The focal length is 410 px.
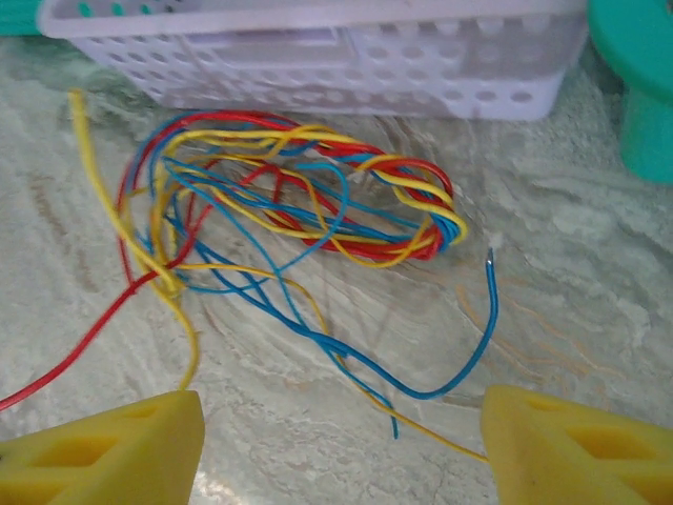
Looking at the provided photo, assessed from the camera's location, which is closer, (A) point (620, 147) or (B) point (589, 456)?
(B) point (589, 456)

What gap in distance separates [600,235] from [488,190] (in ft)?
0.169

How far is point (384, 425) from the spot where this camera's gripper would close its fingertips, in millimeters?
97

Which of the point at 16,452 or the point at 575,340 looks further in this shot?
the point at 575,340

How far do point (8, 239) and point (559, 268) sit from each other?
34.5 centimetres

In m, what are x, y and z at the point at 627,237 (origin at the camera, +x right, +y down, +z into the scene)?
(0.123, -0.007, 0.173)

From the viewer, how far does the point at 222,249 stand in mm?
231

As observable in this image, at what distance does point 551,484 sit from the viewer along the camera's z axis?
0.066 m

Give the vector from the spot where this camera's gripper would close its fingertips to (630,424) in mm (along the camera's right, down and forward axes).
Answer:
(50, -6, -23)

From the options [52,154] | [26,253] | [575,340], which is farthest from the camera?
[52,154]

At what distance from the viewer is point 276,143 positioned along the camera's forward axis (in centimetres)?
20.7

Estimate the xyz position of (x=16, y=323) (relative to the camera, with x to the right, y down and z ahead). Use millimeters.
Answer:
(-206, 45, 260)

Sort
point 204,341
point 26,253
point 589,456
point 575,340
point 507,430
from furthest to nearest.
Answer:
point 26,253 → point 204,341 → point 575,340 → point 507,430 → point 589,456

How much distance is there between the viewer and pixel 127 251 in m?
0.250

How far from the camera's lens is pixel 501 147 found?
20.1 centimetres

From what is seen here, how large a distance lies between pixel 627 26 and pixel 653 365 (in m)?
0.130

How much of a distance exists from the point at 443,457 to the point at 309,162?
16.0 centimetres

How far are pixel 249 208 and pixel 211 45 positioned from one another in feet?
0.271

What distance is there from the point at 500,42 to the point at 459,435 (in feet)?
0.507

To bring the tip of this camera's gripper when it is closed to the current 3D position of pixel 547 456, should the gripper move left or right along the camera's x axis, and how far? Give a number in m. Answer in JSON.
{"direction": "right", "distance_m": 0.034}

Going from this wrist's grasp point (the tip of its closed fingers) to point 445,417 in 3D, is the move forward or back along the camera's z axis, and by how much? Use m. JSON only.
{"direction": "forward", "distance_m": 0.081}

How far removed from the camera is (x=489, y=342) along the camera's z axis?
0.177m

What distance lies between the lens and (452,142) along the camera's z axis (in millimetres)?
209

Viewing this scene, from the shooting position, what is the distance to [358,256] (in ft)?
0.662

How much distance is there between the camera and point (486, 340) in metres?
0.169

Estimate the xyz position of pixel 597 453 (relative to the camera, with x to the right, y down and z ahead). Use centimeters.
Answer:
(4.6, 3.6, 7.2)
